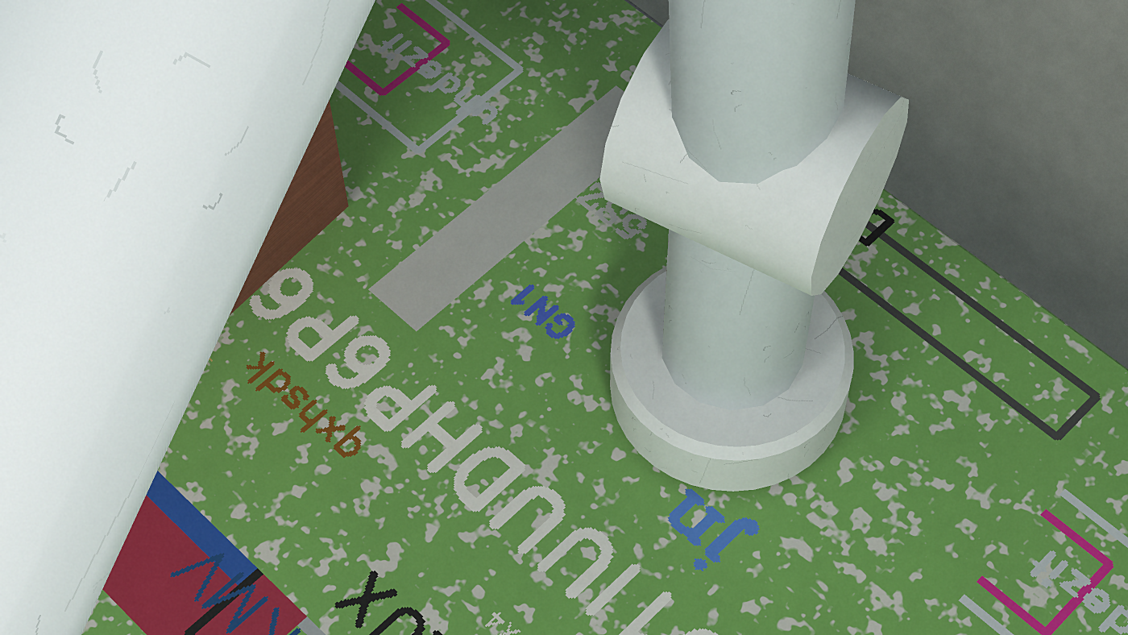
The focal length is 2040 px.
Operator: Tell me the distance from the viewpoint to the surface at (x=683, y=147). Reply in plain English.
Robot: About 68.6 cm from the camera.
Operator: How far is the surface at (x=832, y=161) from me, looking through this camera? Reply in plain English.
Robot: That's 67.0 cm.
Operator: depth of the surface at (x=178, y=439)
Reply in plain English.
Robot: I'd say 85.1 cm.
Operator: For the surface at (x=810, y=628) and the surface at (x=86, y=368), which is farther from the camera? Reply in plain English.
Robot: The surface at (x=810, y=628) is further.
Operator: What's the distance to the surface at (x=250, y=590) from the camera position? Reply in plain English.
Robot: Depth: 81.5 cm.
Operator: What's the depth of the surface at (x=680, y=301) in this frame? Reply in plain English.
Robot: The surface at (x=680, y=301) sits about 76.9 cm away.
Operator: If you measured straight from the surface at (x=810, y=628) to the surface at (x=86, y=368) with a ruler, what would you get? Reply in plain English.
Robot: The distance is about 57.3 cm.
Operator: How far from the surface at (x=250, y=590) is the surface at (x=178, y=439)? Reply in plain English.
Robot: That's roughly 7.7 cm.
